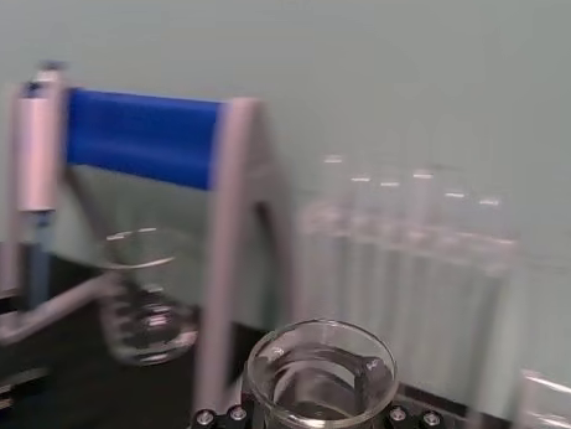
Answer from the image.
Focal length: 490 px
is the spot at (476, 65) behind the spot at (21, 26) depth-wise
(yes/no)
No.
Between the spot at (278, 143) and the spot at (69, 72), which is further from where the shot was taken?
The spot at (69, 72).
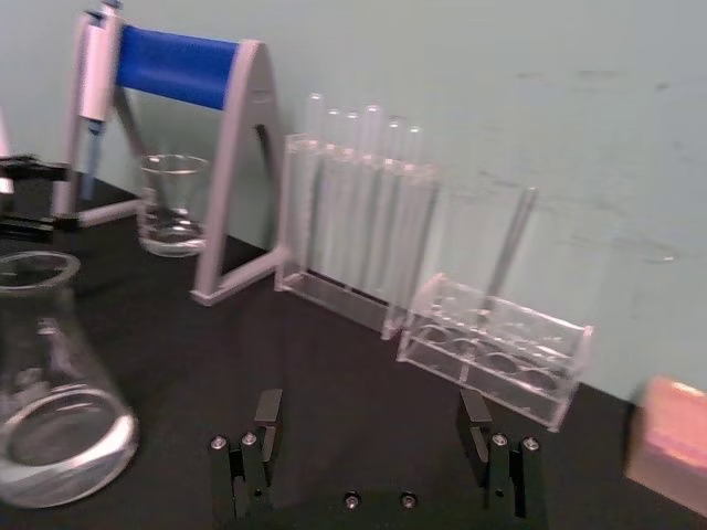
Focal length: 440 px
is the spot at (328, 327) behind the spot at (35, 126) depth-wise
(yes/no)
No.
Between the spot at (673, 166) and the spot at (170, 274), which is further from where the shot was taken?
The spot at (170, 274).
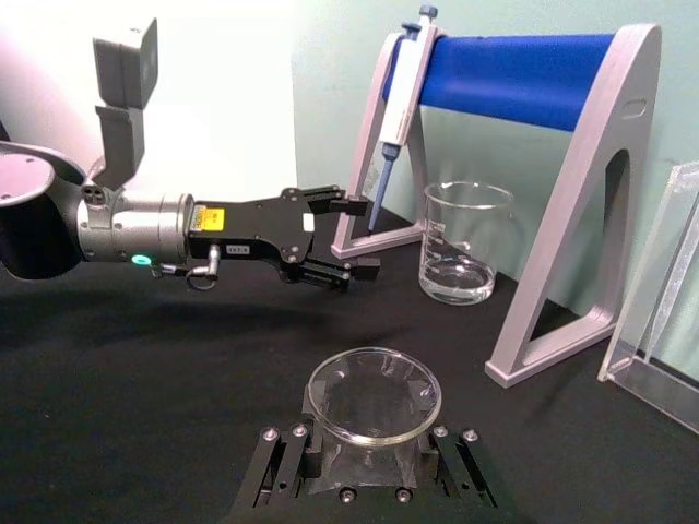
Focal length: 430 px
is the spot at (561, 231) behind the spot at (258, 483) depth-wise
(yes/no)
Yes.
Between the spot at (634, 189) and the spot at (187, 338), which is further from where the shot was taken?
The spot at (187, 338).
